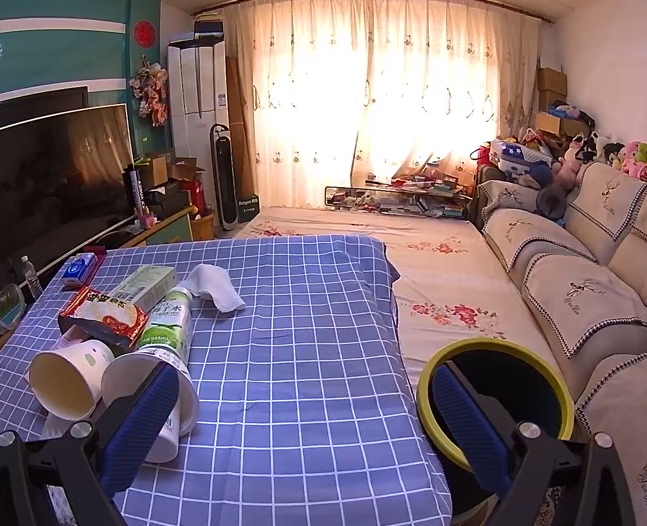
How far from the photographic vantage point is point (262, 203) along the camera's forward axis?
295.6cm

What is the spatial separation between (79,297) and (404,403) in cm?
39.5

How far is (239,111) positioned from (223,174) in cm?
76.5

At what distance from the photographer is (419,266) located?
1.65 meters

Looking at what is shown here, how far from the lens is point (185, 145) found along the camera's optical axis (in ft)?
7.59

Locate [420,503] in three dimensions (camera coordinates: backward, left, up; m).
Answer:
(-0.179, -0.080, -0.187)

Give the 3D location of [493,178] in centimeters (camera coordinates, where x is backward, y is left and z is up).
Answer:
(-205.7, -131.7, 66.3)

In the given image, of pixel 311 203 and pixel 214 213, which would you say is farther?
pixel 311 203

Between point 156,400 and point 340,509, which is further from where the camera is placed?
point 340,509

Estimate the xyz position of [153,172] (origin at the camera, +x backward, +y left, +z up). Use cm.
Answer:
(-185.3, 117.5, 64.8)

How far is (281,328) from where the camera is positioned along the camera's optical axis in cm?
37.6

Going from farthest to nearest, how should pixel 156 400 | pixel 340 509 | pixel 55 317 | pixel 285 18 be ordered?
pixel 285 18 > pixel 55 317 > pixel 340 509 > pixel 156 400

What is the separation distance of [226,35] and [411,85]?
181.8 centimetres

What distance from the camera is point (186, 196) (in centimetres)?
220.5

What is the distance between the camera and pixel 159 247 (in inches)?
21.54

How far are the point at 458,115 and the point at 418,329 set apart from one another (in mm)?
2166

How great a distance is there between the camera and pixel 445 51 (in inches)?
82.64

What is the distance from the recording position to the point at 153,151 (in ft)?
6.71

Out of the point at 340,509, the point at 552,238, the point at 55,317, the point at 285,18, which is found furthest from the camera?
the point at 285,18

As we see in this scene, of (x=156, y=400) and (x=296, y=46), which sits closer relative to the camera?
(x=156, y=400)

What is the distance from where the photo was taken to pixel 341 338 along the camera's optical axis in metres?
0.36

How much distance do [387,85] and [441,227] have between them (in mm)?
1346

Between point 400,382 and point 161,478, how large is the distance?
0.25m
